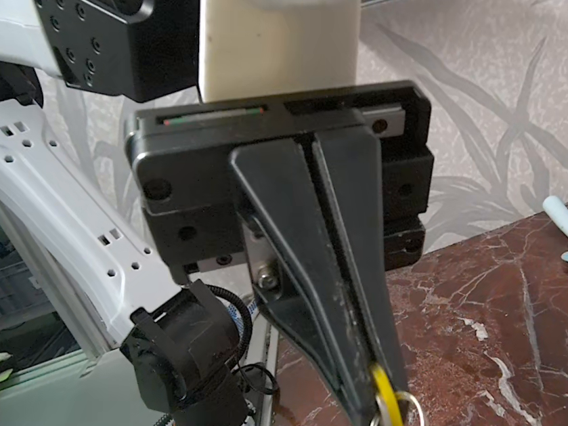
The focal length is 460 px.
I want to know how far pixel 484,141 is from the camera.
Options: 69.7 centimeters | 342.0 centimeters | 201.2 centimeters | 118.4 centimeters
69.7 centimeters
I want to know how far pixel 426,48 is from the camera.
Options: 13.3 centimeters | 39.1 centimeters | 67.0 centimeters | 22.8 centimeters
67.0 centimeters
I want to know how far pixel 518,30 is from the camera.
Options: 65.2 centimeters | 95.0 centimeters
65.2 centimeters
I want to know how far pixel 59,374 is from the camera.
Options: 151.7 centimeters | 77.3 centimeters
77.3 centimeters
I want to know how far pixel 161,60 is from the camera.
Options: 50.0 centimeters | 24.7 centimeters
24.7 centimeters
